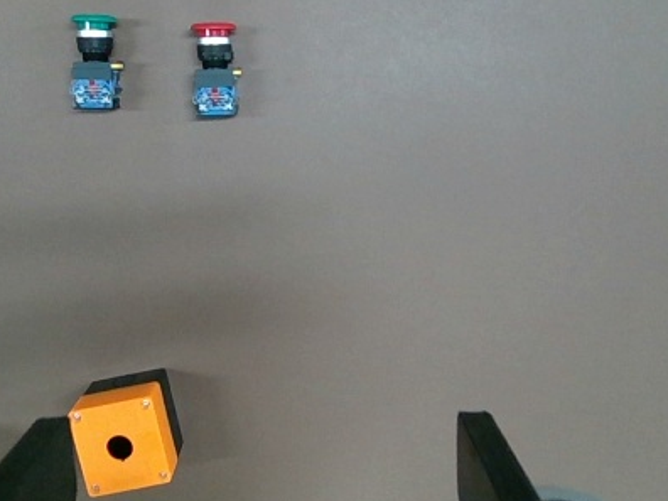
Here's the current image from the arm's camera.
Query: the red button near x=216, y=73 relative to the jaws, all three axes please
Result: 2.5 inches to the left, 4.3 inches up, 15.6 inches forward
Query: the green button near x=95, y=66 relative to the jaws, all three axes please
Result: 6.4 inches to the left, 4.6 inches up, 15.5 inches forward
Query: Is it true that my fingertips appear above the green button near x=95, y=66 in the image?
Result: no
